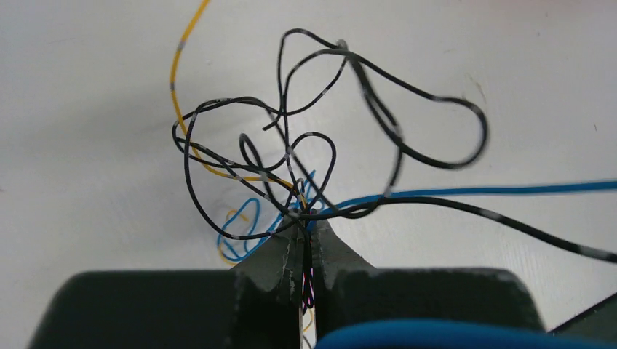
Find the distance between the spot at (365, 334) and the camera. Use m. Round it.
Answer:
Maybe 0.03 m.
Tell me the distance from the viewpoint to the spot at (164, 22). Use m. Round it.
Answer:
0.19 m.
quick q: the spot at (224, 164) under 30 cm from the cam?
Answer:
Yes
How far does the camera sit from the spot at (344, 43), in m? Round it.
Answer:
0.21 m from the camera.
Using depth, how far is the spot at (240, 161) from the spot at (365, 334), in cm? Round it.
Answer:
Somewhere around 19 cm.
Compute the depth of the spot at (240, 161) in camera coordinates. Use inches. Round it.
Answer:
Approximately 8 in.
